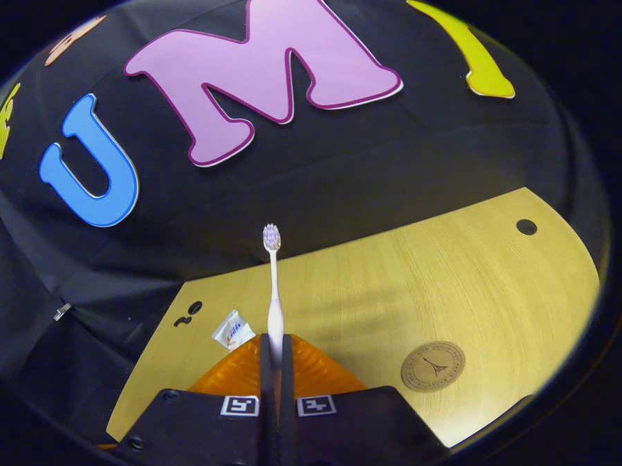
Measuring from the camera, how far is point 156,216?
39.1cm

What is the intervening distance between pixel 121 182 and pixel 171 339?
0.446 meters

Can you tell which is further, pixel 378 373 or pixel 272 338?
pixel 378 373

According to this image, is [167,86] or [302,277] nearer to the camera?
[167,86]

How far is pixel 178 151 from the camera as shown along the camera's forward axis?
0.299m

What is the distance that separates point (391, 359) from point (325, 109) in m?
0.419

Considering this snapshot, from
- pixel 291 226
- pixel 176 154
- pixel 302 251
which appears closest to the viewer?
pixel 176 154

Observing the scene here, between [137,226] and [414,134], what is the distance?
0.608 metres

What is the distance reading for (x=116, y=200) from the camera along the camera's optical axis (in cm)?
33.2

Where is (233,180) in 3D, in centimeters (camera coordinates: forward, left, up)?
(35.8, 12.9, 10.4)

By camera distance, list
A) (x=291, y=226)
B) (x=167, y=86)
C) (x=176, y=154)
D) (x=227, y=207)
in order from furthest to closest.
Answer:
(x=291, y=226)
(x=227, y=207)
(x=176, y=154)
(x=167, y=86)

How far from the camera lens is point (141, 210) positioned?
36.9cm

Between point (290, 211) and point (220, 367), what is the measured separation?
36.3 centimetres

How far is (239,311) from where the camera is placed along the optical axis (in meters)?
0.455

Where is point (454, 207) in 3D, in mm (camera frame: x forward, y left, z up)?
(434, -334, 68)

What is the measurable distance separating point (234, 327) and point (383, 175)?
0.362 meters

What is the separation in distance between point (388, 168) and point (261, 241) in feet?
1.033

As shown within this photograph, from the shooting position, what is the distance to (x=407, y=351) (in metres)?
0.260

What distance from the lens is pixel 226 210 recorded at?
0.406 m

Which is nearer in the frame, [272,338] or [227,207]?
[272,338]

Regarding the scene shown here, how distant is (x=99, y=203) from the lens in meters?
0.324

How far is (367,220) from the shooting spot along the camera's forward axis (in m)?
0.456

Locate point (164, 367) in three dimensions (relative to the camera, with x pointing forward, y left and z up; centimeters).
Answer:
(34.1, 31.7, -35.7)
